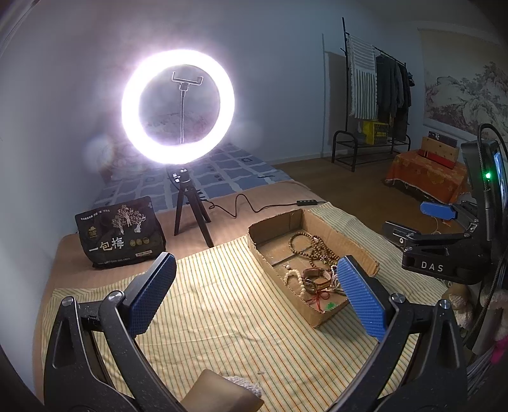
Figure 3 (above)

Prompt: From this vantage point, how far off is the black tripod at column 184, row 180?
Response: That's 0.445 meters.

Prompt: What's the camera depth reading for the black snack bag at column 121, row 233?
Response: It's 0.404 meters away.

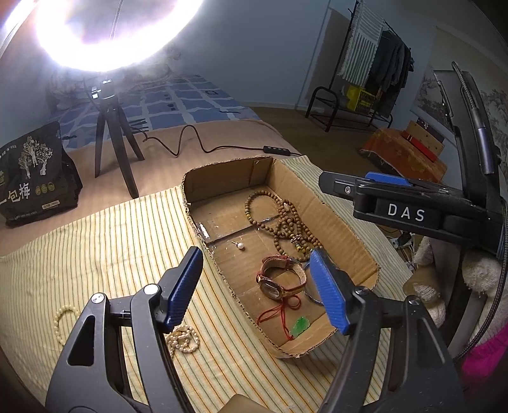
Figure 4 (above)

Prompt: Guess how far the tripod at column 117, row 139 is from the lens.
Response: About 0.246 meters from the camera.

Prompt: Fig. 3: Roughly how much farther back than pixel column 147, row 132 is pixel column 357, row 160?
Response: The gap is 1.717 meters.

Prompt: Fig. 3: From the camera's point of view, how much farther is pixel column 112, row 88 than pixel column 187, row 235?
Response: My estimate is 0.510 meters.

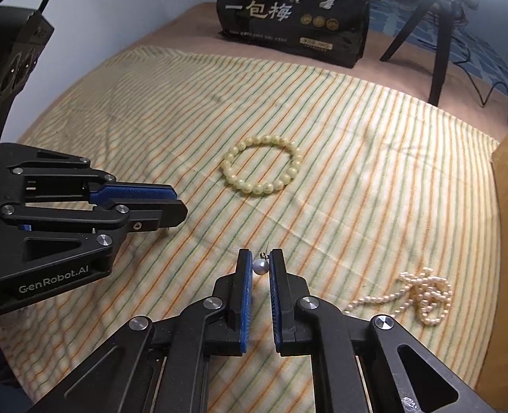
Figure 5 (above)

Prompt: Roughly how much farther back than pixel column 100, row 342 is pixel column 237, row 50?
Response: That's about 0.180 meters.

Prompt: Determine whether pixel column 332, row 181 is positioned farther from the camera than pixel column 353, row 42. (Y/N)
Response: N.

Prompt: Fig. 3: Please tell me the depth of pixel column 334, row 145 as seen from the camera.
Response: Maybe 1.919 meters.

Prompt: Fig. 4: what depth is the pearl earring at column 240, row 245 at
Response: Roughly 0.261 meters from the viewpoint.

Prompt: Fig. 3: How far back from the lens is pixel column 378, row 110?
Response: Around 1.872 meters.

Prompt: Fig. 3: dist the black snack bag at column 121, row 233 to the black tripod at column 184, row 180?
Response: They're about 0.215 meters apart.

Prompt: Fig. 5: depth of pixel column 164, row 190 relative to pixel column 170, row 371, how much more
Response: Roughly 0.099 meters farther from the camera.

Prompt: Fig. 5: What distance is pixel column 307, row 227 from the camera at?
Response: 0.154 meters.

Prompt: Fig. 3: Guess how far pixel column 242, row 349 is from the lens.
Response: Maybe 0.245 meters.

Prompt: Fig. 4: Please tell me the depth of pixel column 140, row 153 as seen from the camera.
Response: 0.357 meters or so.

